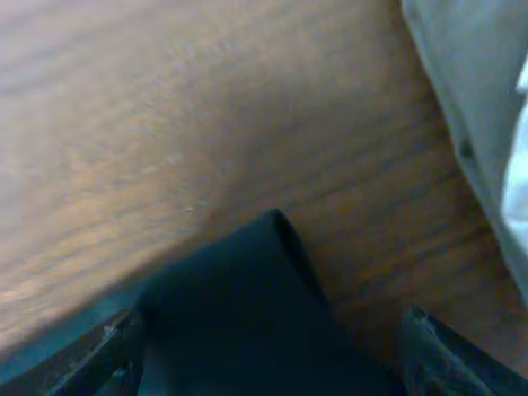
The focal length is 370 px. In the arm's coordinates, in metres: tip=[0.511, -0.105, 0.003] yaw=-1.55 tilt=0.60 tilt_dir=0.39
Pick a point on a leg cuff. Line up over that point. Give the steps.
Leg cuff: at (240, 295)
Spot straight below the gripper: (279, 327)
Gap right in the picture: about -0.011 m
Gap up in the picture: about 0.009 m
Picture right, in the arm's axes = (cos(yaw), sin(yaw)) = (cos(-1.55), sin(-1.55)) = (0.021, -1.000)
Picture up, in the arm's axes = (-sin(yaw), cos(yaw)) = (1.000, 0.021)
Move = gap right * picture right + gap up * picture up = -0.011 * (0.021, -1.000) + 0.009 * (1.000, 0.021) = (0.009, 0.011) m
Target = tip + move = (0.511, -0.105) + (0.009, 0.011) = (0.520, -0.094) m
Distance to move = sqrt(0.009^2 + 0.011^2) = 0.014 m
Lined up to begin with (within 0.02 m)? 0.014 < 0.02, so yes
